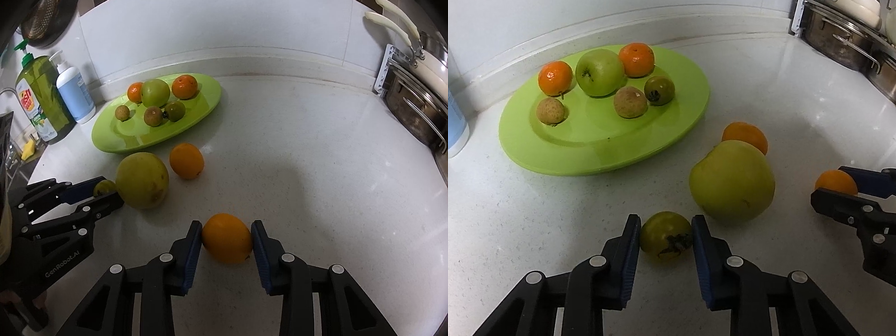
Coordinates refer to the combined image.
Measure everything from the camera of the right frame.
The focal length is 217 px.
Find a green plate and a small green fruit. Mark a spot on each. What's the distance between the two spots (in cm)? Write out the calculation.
Green plate: pixel (584, 152), depth ≈ 15.6 cm
Small green fruit: pixel (664, 235), depth ≈ 10.3 cm
Gap in the image plane ≈ 7.6 cm
Depth gap = 15.6 - 10.3 = 5.3 cm
Total distance = √(gap in the image plane² + depth gap²) = √(7.6² + 5.3²) = 9.3 cm
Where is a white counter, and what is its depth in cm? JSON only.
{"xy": [492, 244], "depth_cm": 11.8}
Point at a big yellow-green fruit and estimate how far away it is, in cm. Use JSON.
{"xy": [732, 186], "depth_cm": 10.6}
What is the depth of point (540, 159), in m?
0.15
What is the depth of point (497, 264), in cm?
10.9
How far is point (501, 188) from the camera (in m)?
0.15
